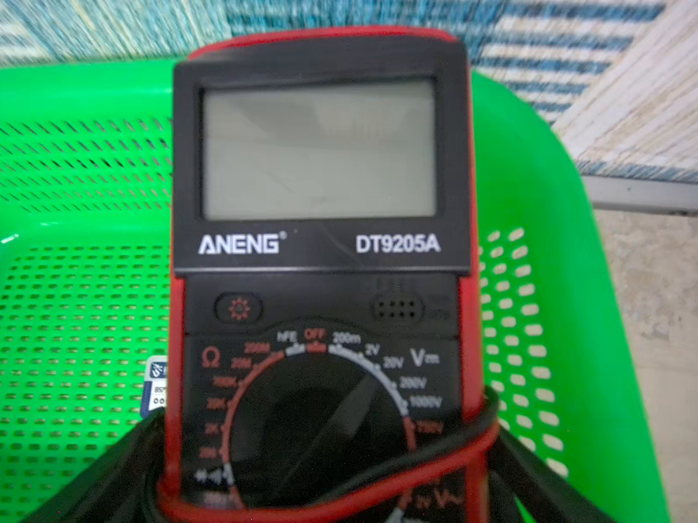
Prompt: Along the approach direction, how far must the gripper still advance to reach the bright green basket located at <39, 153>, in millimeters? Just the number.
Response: 108

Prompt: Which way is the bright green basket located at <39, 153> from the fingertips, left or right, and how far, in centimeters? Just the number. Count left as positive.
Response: +15.7

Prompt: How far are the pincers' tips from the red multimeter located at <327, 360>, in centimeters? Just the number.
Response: 3.1

